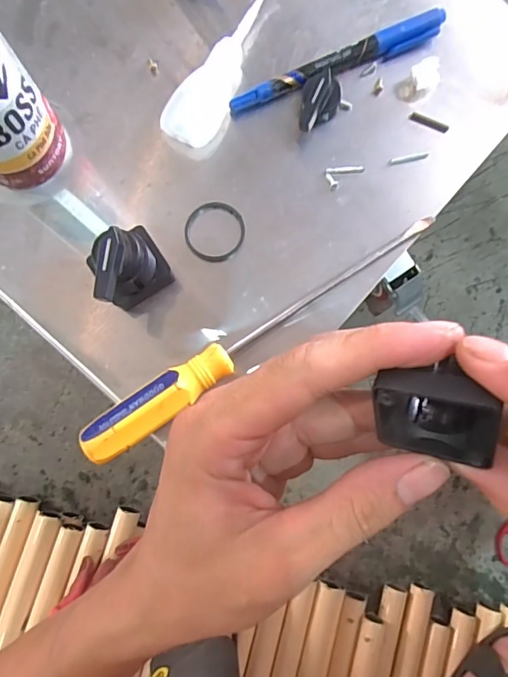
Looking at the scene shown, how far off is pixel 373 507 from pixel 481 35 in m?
0.294

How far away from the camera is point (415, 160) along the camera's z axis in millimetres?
274

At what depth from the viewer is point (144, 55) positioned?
28.4 centimetres

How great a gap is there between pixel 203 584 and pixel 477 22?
0.341m

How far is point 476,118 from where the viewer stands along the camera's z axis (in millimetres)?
280

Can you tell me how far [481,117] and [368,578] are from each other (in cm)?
53.3

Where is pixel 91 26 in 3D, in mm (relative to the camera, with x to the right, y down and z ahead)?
(-101, -194, 287)

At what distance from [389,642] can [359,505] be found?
51.3 centimetres

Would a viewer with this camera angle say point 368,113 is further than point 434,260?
No

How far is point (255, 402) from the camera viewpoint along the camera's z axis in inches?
5.76

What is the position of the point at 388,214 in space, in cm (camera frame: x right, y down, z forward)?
(7.8, -7.2, 26.8)

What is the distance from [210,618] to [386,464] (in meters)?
0.079

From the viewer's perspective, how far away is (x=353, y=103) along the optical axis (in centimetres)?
28.2

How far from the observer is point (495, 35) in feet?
0.929

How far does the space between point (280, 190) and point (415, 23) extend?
127mm

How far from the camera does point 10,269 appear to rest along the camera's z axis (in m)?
0.267

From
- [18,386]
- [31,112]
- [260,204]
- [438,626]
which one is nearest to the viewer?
[31,112]

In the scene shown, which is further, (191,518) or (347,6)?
(347,6)

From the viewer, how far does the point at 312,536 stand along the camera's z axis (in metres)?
0.150

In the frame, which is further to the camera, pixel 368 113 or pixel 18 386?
pixel 18 386

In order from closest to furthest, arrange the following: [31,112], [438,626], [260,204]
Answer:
[31,112] < [260,204] < [438,626]

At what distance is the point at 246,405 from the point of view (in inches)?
5.80

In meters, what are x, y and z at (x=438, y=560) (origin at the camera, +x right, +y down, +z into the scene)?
(0.237, 0.286, 0.592)
